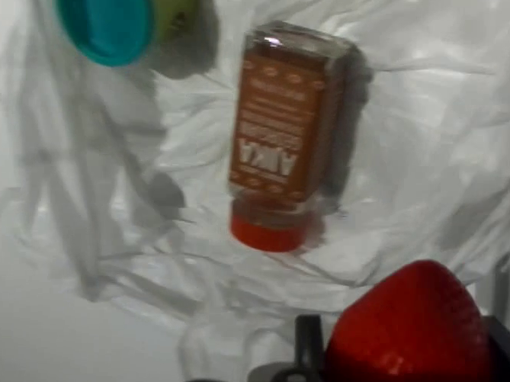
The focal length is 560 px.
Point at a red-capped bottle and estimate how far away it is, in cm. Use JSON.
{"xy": [286, 121], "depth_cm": 26.0}
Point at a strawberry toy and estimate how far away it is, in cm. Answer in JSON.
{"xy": [412, 357], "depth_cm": 13.1}
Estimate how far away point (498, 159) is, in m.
0.242
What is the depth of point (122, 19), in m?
0.259
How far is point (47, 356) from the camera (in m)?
0.501
